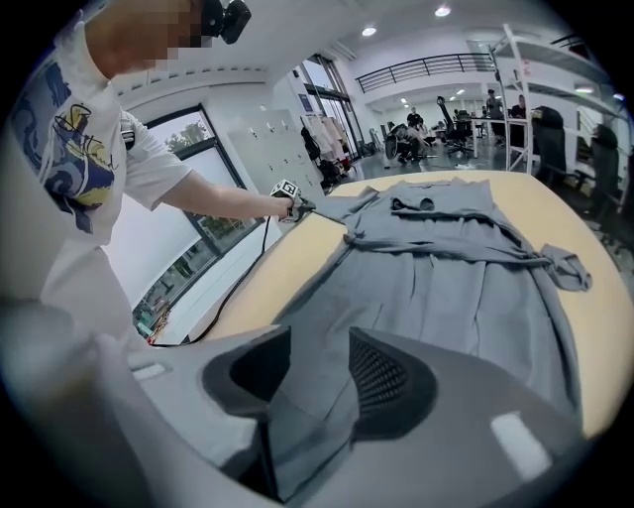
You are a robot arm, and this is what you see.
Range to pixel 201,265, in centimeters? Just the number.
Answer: 178.2
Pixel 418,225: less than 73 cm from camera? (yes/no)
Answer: Yes
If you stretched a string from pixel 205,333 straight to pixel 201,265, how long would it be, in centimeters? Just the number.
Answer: 200.3
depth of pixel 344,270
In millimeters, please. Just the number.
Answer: 293
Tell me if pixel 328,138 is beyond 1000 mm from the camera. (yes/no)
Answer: Yes
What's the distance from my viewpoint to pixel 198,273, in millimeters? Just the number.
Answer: 1750
